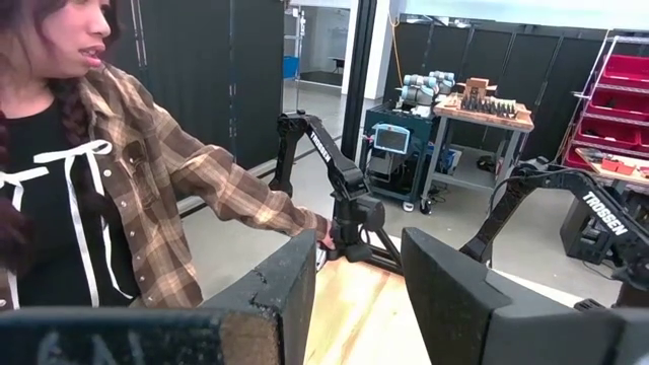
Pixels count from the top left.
closer to camera (the surface at (59,165) vs the surface at (374,153)): the surface at (59,165)
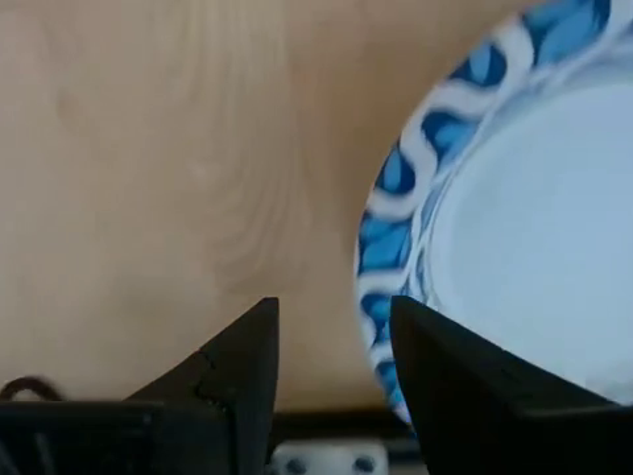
closer to camera (the surface at (7,381) vs the surface at (547,376)): the surface at (547,376)
